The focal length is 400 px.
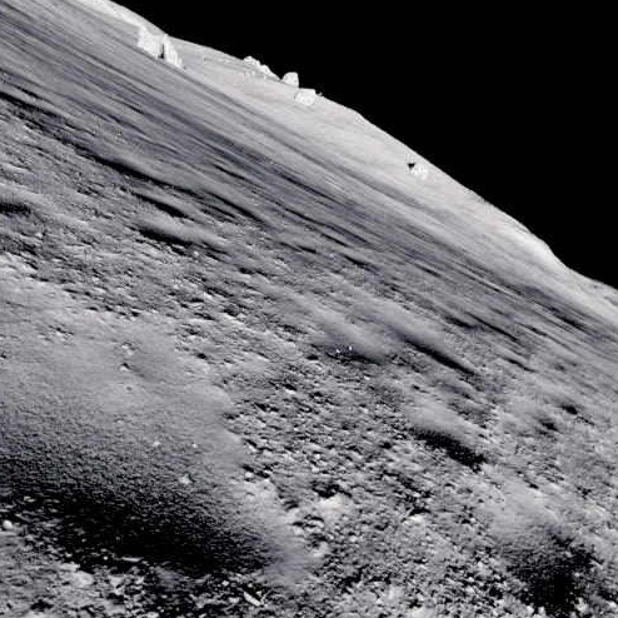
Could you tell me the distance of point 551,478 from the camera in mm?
3423

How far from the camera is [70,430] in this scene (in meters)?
1.72

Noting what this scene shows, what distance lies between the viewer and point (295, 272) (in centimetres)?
516

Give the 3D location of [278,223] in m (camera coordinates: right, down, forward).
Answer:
(-0.53, -1.53, 7.17)

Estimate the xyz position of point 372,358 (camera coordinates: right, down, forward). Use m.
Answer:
(0.63, 0.48, 3.89)

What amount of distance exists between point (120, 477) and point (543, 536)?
2686 millimetres

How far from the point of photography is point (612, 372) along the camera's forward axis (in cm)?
1088

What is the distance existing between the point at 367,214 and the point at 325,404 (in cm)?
1486

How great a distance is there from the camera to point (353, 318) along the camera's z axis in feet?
15.2

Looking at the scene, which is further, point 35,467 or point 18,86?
point 18,86

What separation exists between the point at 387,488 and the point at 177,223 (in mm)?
3658

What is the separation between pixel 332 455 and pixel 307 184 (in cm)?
1443

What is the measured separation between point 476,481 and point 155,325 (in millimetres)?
2496

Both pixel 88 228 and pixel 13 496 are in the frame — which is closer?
pixel 13 496

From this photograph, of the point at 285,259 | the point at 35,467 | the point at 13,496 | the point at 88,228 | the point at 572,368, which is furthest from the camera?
the point at 572,368

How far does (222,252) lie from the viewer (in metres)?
4.52

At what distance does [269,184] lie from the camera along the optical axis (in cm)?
1081

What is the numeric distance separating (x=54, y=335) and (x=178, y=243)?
2.13 meters

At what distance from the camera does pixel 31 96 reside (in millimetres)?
6645

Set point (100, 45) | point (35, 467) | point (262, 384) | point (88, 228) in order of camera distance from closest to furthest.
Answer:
point (35, 467) < point (262, 384) < point (88, 228) < point (100, 45)

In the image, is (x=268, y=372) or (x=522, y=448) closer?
(x=268, y=372)

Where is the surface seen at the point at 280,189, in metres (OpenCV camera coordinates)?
(-0.74, -3.26, 11.00)

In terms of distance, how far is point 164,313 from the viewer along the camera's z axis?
2.87 m
